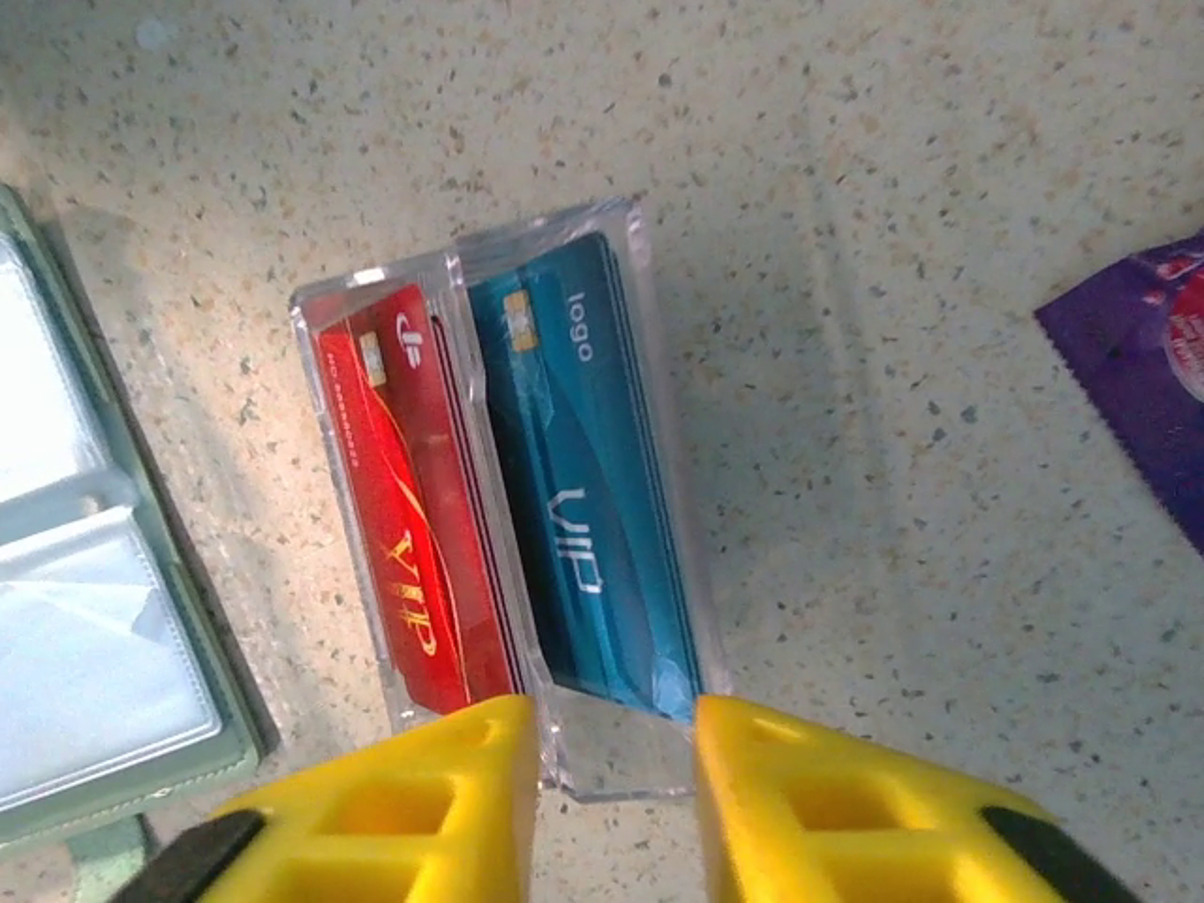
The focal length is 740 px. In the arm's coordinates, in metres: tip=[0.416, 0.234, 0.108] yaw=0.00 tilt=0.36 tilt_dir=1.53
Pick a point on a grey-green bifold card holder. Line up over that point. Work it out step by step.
Grey-green bifold card holder: pixel (123, 706)
Spot straight below the gripper: (611, 623)
Offset right in the image ~ -0.125 m
Offset up in the image ~ -0.036 m
Image right, in the arm's axes = (cos(yaw), sin(yaw)) = (cos(0.00), sin(0.00)) = (1.000, 0.000)
Image up, in the arm's axes = (-sin(yaw), cos(yaw)) = (0.000, 1.000)
Move = offset right * image right + offset up * image up = -0.125 * (1.000, 0.000) + (-0.036) * (0.000, 1.000) = (-0.125, -0.036) m
Target = tip + move = (0.416, 0.234) + (-0.125, -0.036) = (0.291, 0.198) m
Distance to move = sqrt((-0.125)**2 + (-0.036)**2) = 0.130 m
Lined up to begin with (within 0.02 m)? 0.130 >= 0.02, so no
